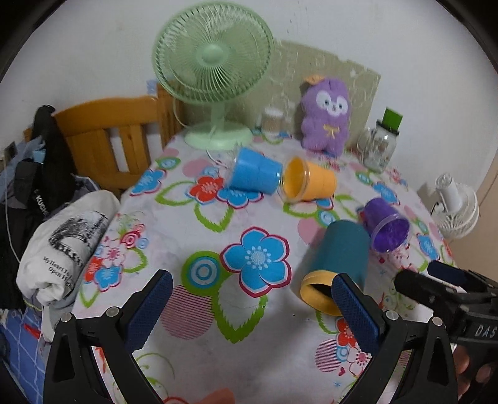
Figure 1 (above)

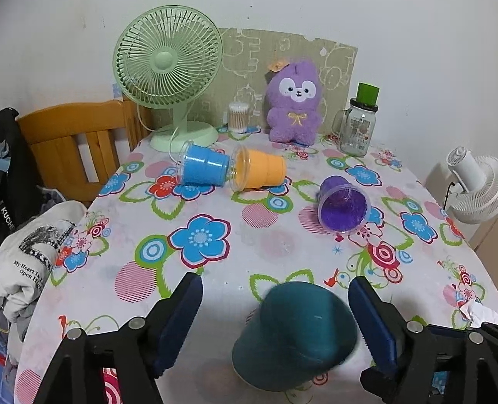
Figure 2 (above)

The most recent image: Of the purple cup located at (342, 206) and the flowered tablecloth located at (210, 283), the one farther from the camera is the purple cup.
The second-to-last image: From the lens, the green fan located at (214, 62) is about 23.4 cm away.
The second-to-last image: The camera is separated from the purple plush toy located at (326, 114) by 40.4 cm.
